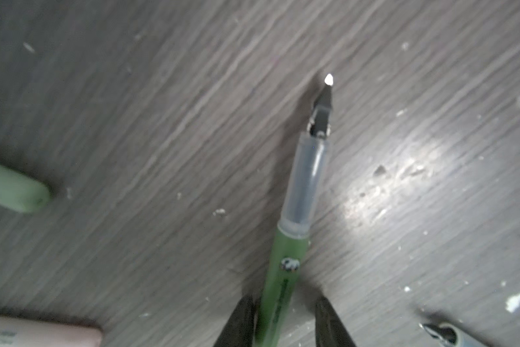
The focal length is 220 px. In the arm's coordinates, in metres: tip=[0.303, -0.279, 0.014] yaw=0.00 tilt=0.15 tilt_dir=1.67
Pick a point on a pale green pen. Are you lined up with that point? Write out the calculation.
Pale green pen: pixel (290, 246)
Spot straight below the gripper: (280, 313)
Error right in the image ~ 0.004 m
Error up in the image ~ 0.036 m
Image right, in the arm's axes = (cos(yaw), sin(yaw)) = (cos(0.00), sin(0.00)) = (1.000, 0.000)
Image up, in the arm's axes = (-sin(yaw), cos(yaw)) = (0.000, 1.000)
Move = error right * image right + error up * image up = 0.004 * (1.000, 0.000) + 0.036 * (0.000, 1.000) = (0.004, 0.036) m
Goal = tip + move = (0.303, -0.279) + (0.004, 0.036) = (0.307, -0.243) m
Length of the move = sqrt(0.004**2 + 0.036**2) = 0.036 m
Lined up (within 0.02 m)? 0.036 >= 0.02, so no
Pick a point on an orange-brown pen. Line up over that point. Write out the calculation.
Orange-brown pen: pixel (458, 343)
Spot straight below the gripper: (280, 313)
Error right in the image ~ 0.074 m
Error up in the image ~ -0.008 m
Image right, in the arm's axes = (cos(yaw), sin(yaw)) = (cos(0.00), sin(0.00)) = (1.000, 0.000)
Image up, in the arm's axes = (-sin(yaw), cos(yaw)) = (0.000, 1.000)
Move = error right * image right + error up * image up = 0.074 * (1.000, 0.000) + (-0.008) * (0.000, 1.000) = (0.074, -0.008) m
Goal = tip + move = (0.303, -0.279) + (0.074, -0.008) = (0.377, -0.287) m
Length of the move = sqrt(0.074**2 + (-0.008)**2) = 0.074 m
Lined up before the move (within 0.02 m)? 0.074 >= 0.02, so no
